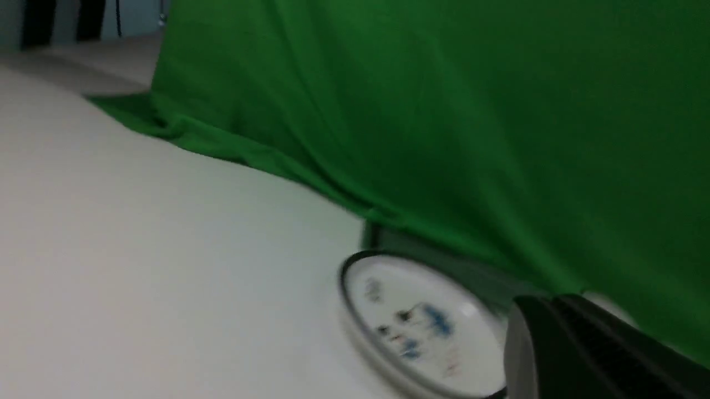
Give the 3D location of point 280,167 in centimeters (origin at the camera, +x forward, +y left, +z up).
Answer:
(63.9, 9.7, 4.9)

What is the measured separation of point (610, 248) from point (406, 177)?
29.7 cm

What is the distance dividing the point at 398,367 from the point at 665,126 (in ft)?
1.568

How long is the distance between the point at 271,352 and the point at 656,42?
0.558 m

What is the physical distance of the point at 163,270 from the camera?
385 mm

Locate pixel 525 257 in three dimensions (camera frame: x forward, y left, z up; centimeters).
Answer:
(67.8, -22.7, -7.1)

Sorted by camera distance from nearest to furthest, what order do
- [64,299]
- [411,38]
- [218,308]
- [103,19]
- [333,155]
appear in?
[64,299], [218,308], [411,38], [333,155], [103,19]

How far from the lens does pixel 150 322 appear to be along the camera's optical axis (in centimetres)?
33.0

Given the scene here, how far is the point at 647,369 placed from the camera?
8.8 centimetres

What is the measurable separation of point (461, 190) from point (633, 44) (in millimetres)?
260

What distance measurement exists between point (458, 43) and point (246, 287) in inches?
15.09

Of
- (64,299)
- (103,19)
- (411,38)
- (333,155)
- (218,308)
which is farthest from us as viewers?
(103,19)

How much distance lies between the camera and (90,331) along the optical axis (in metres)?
0.304

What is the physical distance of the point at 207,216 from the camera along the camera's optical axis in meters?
0.483

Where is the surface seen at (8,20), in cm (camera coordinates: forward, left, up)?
(79.0, 55.1, 29.4)

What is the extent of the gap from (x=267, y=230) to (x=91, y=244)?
163mm

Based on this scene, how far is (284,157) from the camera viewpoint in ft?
2.099

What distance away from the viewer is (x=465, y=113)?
2.042 feet

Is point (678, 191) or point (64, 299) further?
point (678, 191)

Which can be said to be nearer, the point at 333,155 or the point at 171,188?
the point at 171,188

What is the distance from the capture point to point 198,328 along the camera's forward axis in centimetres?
34.1

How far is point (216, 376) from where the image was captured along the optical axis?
31.1 cm

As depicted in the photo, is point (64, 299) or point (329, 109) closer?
point (64, 299)
